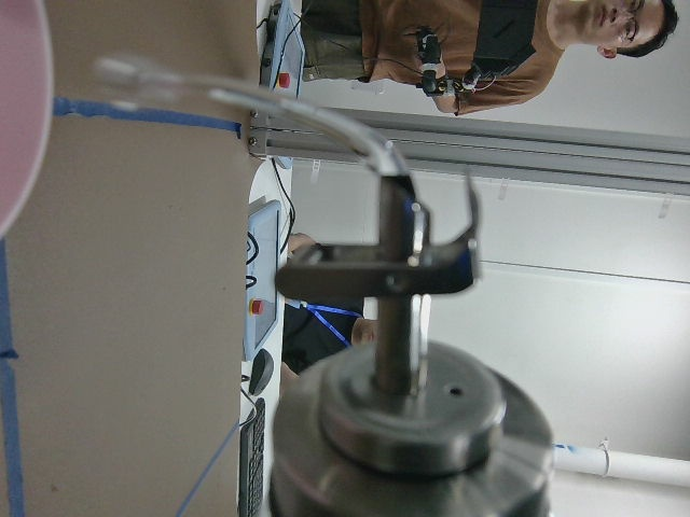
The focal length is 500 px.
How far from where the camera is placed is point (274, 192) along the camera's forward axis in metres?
1.164

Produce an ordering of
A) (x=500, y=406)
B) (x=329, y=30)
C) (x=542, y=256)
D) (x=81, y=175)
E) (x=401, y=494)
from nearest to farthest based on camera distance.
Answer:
(x=401, y=494) < (x=500, y=406) < (x=81, y=175) < (x=329, y=30) < (x=542, y=256)

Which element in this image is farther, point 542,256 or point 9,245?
point 542,256

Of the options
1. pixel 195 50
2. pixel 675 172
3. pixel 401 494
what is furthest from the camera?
pixel 675 172

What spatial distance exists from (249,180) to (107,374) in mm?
321

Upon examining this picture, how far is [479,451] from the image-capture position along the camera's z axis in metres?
0.155

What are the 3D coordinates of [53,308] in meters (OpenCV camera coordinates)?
(-0.172, 0.030, 0.292)

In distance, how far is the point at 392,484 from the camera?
14.8 cm

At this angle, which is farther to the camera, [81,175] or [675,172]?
[675,172]

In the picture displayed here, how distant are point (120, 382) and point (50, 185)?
0.166 m

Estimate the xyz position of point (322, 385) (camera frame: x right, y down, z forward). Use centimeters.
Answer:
(-0.8, 4.6, 17.9)

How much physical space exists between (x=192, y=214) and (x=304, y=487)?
0.364m

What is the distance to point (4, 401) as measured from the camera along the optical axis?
0.857 ft

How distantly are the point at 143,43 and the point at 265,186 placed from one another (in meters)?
0.730

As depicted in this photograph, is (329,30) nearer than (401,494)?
No

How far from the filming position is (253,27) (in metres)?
0.580

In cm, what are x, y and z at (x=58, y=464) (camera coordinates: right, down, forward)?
(-18.1, 13.1, 31.3)

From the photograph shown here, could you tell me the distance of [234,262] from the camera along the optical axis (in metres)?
0.605

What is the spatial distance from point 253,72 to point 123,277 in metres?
0.332

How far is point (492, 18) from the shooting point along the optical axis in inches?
44.06

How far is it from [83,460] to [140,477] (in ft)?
0.326

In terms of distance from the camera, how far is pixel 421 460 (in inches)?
5.82

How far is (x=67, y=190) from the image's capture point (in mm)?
293
